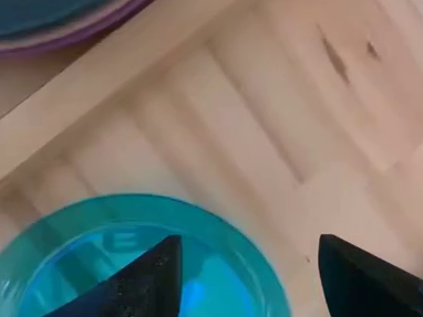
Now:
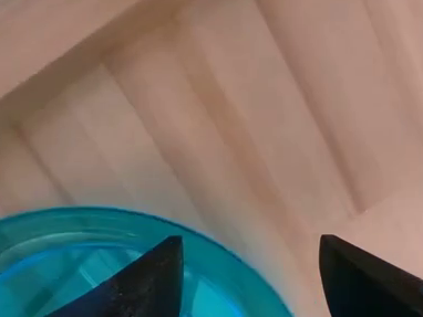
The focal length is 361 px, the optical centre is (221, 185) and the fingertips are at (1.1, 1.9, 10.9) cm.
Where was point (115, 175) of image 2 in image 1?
[133, 180]
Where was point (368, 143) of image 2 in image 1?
[299, 137]
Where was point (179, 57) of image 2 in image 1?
[170, 100]
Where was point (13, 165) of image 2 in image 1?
[61, 180]
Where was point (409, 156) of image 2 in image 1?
[327, 142]
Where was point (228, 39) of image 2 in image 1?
[201, 85]
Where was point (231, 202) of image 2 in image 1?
[215, 187]
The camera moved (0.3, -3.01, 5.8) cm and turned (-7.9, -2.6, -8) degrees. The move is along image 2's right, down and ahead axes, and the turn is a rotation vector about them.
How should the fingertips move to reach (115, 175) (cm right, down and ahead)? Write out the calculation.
Same point in image 1: (133, 180)
Lens distortion: small
With the camera's turn undone = (133, 180) rotated by (7.9, 2.6, 8) degrees = (154, 119)
Disparity in y = 119 - 175 = -56 px
Pixels from centre = 119 - 185 = -66 px
Depth = (focal length · move down - pixels from centre · move ahead) / disparity = (361 · (-3.01) - (-66) · 5.8) / (-56) = (-1086.61 - (-382.8)) / (-56) = -703.81 / (-56) = 12.6 cm
Right of the camera = (x - centre x) · depth / focal length = (115 - 221) · 12.6 / 361 = -3.7 cm
Down from the camera = (y - centre y) · depth / focal length = (175 - 185) · 12.6 / 361 = -0.3 cm
From the fingertips = (right, down, depth) - fingertips = (-3.7, -0.3, 12.6) - (1.1, 1.9, 10.9) = (-4.8, -2.2, 1.7) cm
Would the fingertips close on that exact spot? no
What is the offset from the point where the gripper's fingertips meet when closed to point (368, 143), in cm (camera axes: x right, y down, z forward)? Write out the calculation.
Same point in image 1: (299, 137)
Lens distortion: small
With the camera's turn undone = (299, 137) rotated by (7.9, 2.6, 8) degrees = (328, 97)
Disparity in y = 97 - 143 = -46 px
Pixels from centre = 97 - 185 = -88 px
Depth = (focal length · move down - pixels from centre · move ahead) / disparity = (361 · (-3.01) - (-88) · 5.8) / (-46) = (-1086.61 - (-510.4)) / (-46) = -576.21 / (-46) = 12.5 cm
Right of the camera = (x - centre x) · depth / focal length = (368 - 221) · 12.5 / 361 = 5.1 cm
Down from the camera = (y - centre y) · depth / focal length = (143 - 185) · 12.5 / 361 = -1.5 cm
From the fingertips = (right, down, depth) - fingertips = (5.1, -1.5, 12.5) - (1.1, 1.9, 10.9) = (4.0, -3.4, 1.6) cm
Would the fingertips close on that exact spot? no
